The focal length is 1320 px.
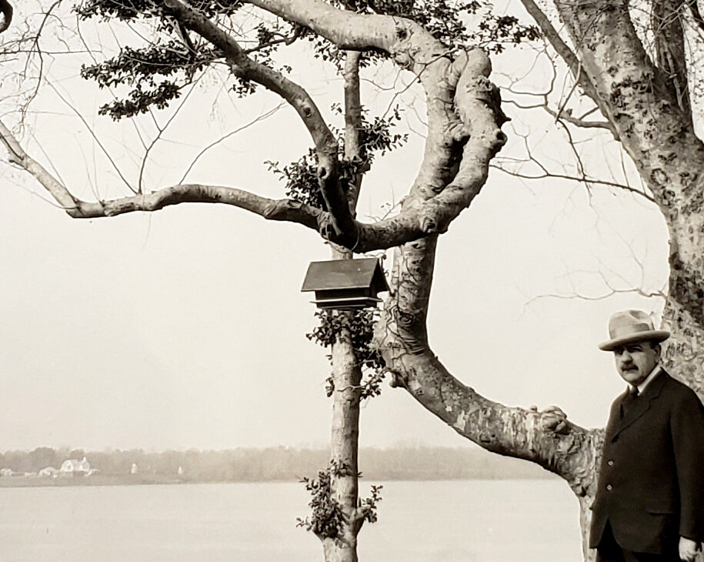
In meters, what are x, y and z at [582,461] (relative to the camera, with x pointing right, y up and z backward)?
(0.97, -0.77, -5.71)

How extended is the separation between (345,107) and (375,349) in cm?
108

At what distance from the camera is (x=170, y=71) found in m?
6.40

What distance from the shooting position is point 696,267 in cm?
564

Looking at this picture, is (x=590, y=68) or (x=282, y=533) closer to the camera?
(x=590, y=68)

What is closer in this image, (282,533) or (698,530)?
(698,530)

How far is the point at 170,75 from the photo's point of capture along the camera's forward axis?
645cm

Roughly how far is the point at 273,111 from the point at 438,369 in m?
1.56

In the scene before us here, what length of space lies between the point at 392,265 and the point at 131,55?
1.60 metres

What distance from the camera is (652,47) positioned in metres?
7.66

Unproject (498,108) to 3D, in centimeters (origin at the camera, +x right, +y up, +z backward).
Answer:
(49, 58, -458)

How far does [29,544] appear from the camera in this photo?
7.77m

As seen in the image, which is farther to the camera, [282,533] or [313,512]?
[282,533]

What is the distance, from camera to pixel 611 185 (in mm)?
7303

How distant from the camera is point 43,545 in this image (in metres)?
7.77

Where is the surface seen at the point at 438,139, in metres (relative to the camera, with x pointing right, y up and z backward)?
(0.30, 0.50, -4.80)

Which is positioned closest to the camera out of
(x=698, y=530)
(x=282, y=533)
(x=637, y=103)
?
(x=698, y=530)

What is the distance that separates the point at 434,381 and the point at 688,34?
2.86m

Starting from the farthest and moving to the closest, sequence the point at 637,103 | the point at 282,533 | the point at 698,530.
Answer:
the point at 282,533 > the point at 637,103 > the point at 698,530

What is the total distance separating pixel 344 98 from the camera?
5.88 meters

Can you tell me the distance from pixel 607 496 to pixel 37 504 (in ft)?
13.5

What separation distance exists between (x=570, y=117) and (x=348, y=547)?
2.96m

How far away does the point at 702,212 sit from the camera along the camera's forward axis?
5674 mm
